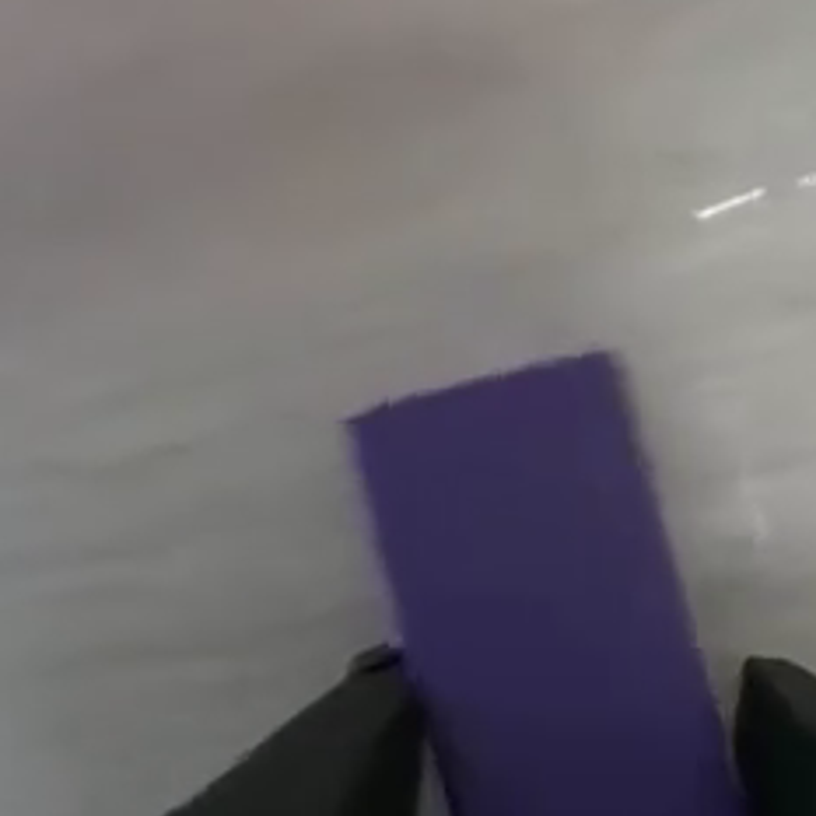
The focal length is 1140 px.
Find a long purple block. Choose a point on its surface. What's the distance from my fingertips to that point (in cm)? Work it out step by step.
Where the fingertips would meet: at (588, 703), depth ≈ 11.0 cm
Long purple block: at (509, 492), depth ≈ 9.3 cm
Ahead = object depth − fingertip depth = 9.3 − 11.0 = -1.7 cm
Right of the fingertips ≈ -0.8 cm
Down from the fingertips ≈ -2.0 cm
Total distance = √(ahead² + right² + down²) = √((-1.7)² + (-0.8)² + (-2.0)²) = 2.7 cm
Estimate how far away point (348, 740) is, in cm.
8.4
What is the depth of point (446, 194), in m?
0.111
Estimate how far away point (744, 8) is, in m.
0.111
